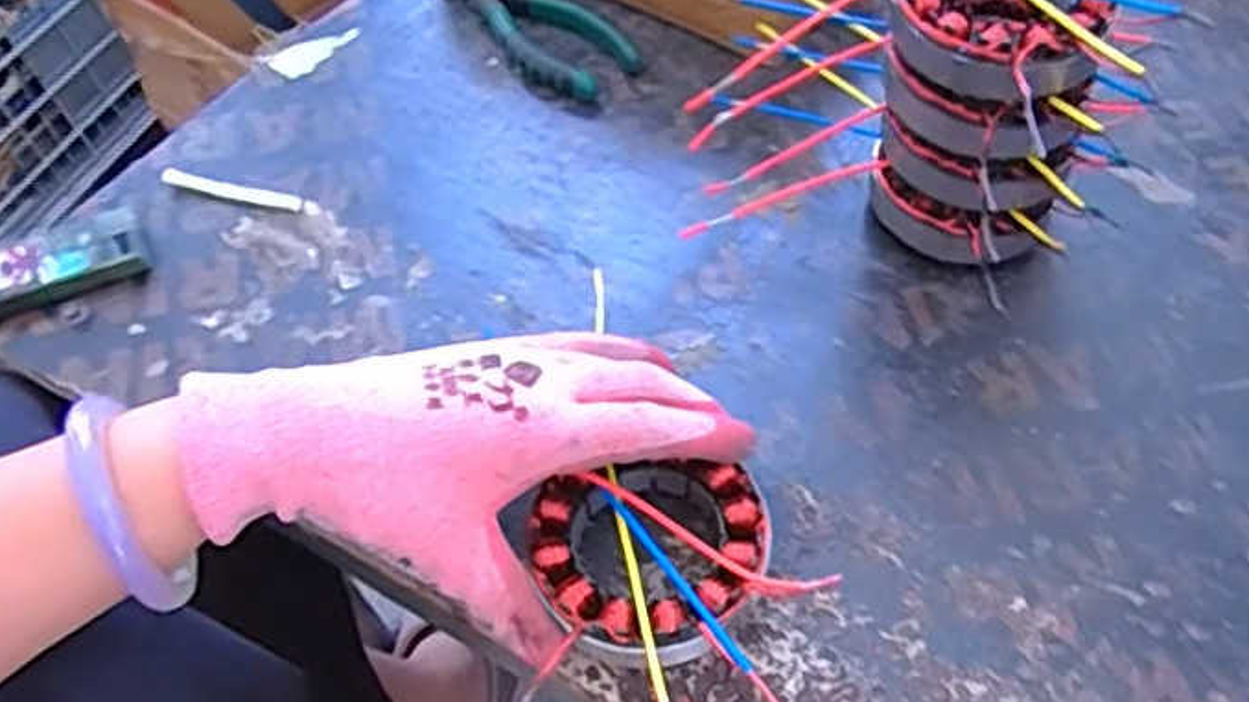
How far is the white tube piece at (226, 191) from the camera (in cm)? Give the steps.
Edges: (160, 177), (308, 210)
Real span ≈ 7.2 cm
Span in the image = sqrt((308 - 160)^2 + (210 - 177)^2) = 152 px
Focal length ≈ 1030 px
Depth = focal length * real span / span in the image = 1030 * 7.2 / 152 = 48.8 cm
